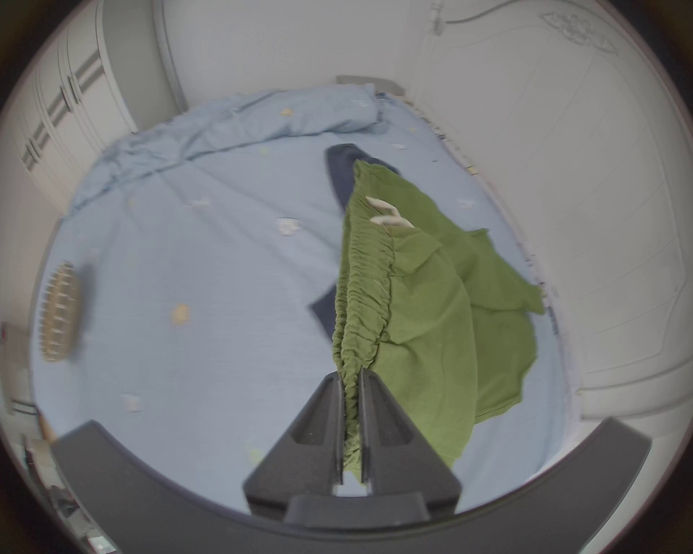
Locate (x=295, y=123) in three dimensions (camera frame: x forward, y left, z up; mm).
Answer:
(417, 140, 424)

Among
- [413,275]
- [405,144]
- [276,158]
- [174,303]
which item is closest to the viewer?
[413,275]

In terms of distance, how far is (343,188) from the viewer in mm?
336

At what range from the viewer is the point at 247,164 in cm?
38.1

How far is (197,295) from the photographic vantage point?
0.25 meters

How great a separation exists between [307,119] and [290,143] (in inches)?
3.53

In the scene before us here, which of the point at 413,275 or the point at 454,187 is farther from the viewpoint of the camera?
the point at 454,187

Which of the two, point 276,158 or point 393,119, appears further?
point 393,119

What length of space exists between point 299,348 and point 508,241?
49.8 cm

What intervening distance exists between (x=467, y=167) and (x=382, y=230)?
19.50 inches

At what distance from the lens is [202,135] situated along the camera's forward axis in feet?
1.24

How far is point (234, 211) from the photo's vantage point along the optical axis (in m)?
0.32

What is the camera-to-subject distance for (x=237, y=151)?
40.5 centimetres

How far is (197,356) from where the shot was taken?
0.21 meters

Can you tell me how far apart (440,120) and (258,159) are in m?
0.70

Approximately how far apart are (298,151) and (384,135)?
279mm

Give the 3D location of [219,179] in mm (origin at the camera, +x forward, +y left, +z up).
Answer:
(354, 293, 227)

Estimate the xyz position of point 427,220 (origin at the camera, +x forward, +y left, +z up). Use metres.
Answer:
(0.279, -0.132, 0.091)

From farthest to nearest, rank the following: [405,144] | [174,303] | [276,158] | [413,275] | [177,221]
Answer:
[405,144], [276,158], [177,221], [174,303], [413,275]

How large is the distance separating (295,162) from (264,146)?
136 millimetres

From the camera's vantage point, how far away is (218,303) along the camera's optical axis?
249 mm

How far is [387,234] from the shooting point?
19.4cm

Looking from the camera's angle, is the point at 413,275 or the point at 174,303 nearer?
the point at 413,275
